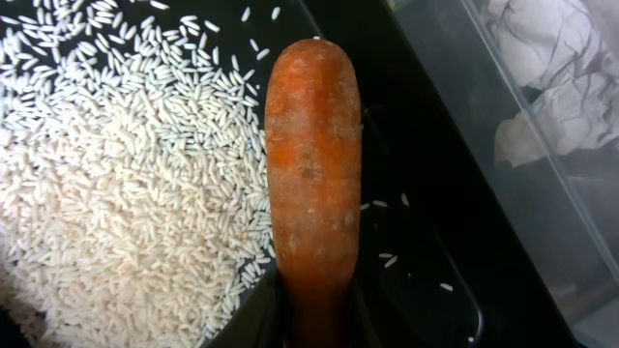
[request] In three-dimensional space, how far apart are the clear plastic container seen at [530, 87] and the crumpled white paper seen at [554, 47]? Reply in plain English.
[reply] The 3D distance between the clear plastic container seen at [530, 87] and the crumpled white paper seen at [554, 47] comes to 1.7 cm.
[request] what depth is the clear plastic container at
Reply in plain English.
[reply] Looking through the camera, the clear plastic container is about 13.9 cm away.
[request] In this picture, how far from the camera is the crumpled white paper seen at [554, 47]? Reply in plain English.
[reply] The distance between the camera and the crumpled white paper seen at [554, 47] comes out to 12.8 cm.
